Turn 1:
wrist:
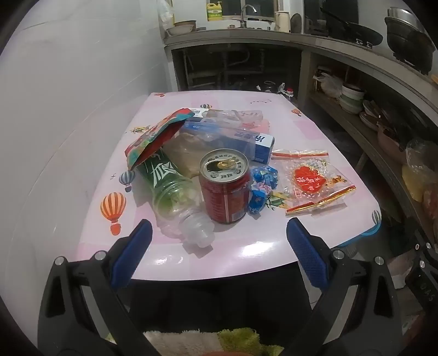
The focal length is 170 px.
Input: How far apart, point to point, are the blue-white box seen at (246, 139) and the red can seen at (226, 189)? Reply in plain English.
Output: 0.137 metres or so.
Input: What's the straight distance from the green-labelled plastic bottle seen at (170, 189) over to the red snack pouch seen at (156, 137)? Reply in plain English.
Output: 0.074 metres or so.
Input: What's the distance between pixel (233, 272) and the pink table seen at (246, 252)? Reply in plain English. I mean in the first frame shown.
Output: Somewhere around 0.032 metres.
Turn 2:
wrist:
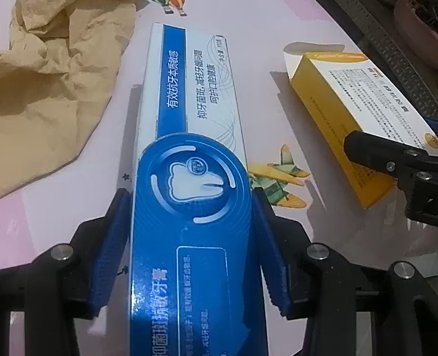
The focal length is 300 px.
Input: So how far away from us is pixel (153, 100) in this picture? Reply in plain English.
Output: 0.124 metres.
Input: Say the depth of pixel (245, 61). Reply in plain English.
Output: It's roughly 0.235 metres from the lens.
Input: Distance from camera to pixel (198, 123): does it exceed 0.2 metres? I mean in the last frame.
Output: no
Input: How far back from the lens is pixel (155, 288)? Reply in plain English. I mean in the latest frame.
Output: Depth: 0.089 metres.
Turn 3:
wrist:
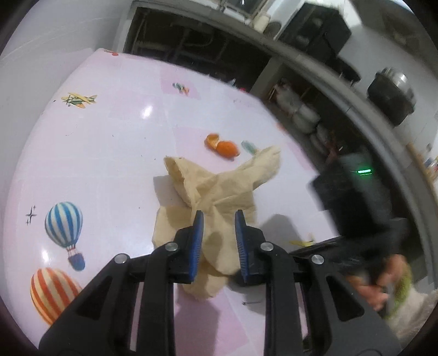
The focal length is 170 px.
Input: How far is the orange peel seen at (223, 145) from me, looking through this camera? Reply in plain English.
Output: Close to 0.244 metres.
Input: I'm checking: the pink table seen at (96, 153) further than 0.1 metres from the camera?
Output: yes
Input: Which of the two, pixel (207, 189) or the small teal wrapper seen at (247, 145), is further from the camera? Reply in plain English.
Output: Probably the small teal wrapper seen at (247, 145).
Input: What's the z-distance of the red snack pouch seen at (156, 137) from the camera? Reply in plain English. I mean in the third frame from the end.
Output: The depth is 0.214 metres.
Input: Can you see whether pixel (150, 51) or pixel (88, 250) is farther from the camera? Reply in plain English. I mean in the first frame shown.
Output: Pixel (150, 51) is the more distant one.
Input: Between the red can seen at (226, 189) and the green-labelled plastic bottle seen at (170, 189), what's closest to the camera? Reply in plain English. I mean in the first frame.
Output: That would be the red can.
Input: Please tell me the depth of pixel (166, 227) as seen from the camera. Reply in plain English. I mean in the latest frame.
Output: Its depth is about 0.144 metres.
